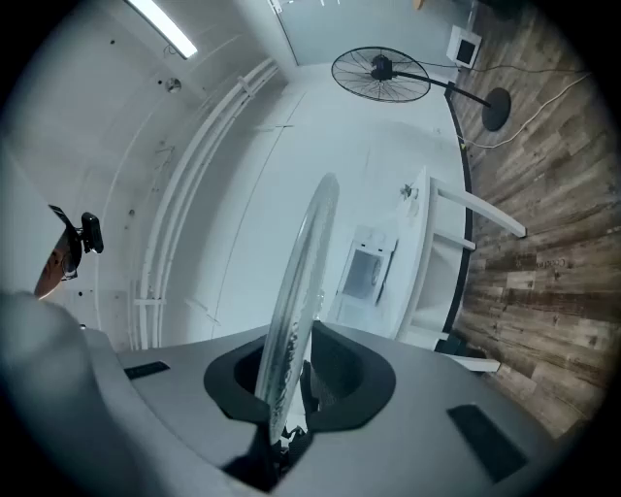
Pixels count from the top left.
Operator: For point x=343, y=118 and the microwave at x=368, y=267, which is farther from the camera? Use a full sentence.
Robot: For point x=343, y=118 versus the microwave at x=368, y=267, the deeper object is point x=343, y=118.
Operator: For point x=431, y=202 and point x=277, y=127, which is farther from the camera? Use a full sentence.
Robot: For point x=431, y=202 versus point x=277, y=127, the deeper object is point x=277, y=127.
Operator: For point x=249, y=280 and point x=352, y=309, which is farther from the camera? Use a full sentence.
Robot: For point x=249, y=280 versus point x=352, y=309, the deeper object is point x=249, y=280.
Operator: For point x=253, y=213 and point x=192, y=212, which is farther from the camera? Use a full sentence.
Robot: For point x=253, y=213 versus point x=192, y=212, the deeper object is point x=192, y=212.
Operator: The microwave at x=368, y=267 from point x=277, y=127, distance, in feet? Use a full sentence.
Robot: The segment joining the microwave at x=368, y=267 and point x=277, y=127 has a length of 6.3 ft.
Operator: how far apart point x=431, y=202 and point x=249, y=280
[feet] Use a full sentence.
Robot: In the real scene, point x=431, y=202 and point x=249, y=280 are separated by 4.7 ft, point to point.
